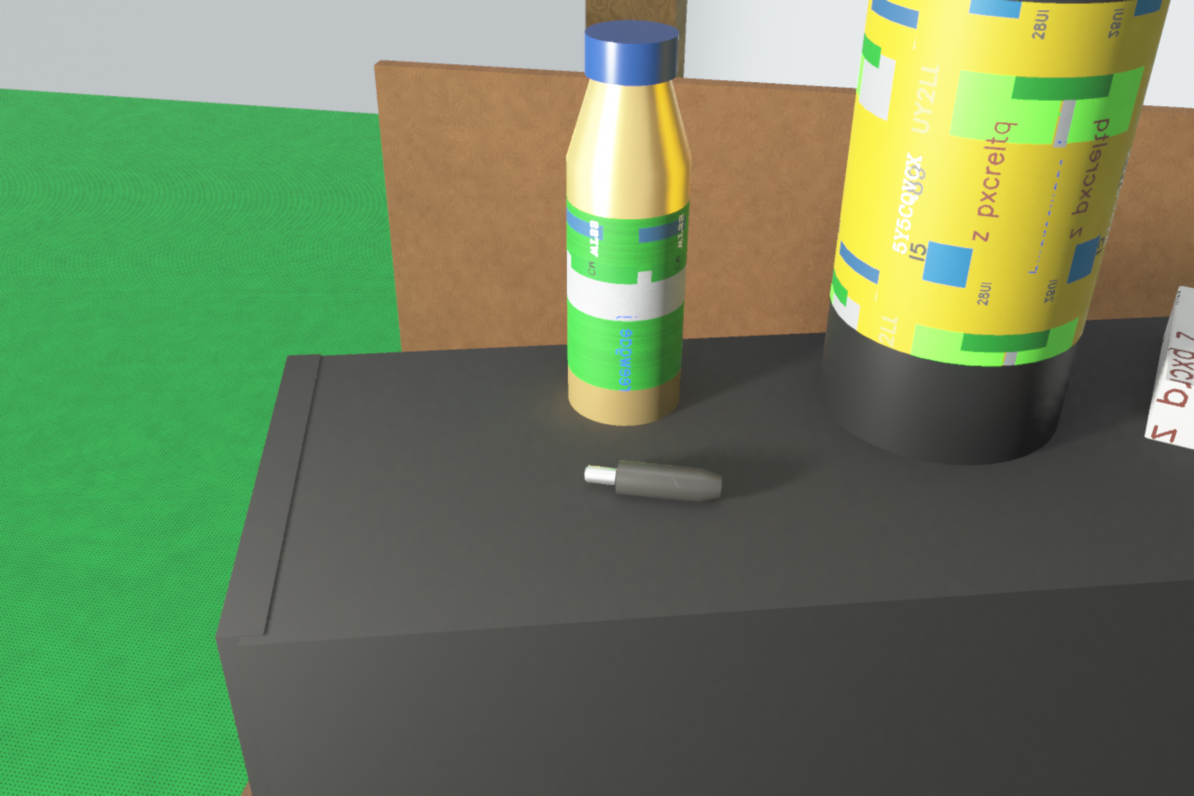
Estimate depth: the plug near x=659, y=481. In centimeters, please.
Around 36.7 centimeters.
Does the bottle near x=627, y=227 sit beyond the 80 centimeters mark from the camera? True or false?
False.
How far back from the lens is the surface at x=1112, y=531, in centimeters?
Roughly 36.0 centimeters from the viewpoint.
Which is farther away in this picture, the surface at x=818, y=351 or the surface at x=343, y=185?
The surface at x=343, y=185 is further.
Which sits further from the lens, the surface at x=62, y=163 or the surface at x=1083, y=194?
The surface at x=62, y=163 is the more distant one.
How far is the surface at x=674, y=322 from where the picture was taken, in centimeters?
39.9 centimeters or so.
Is the surface at x=962, y=790 less than 30 centimeters out from the lens? True or false?
False.
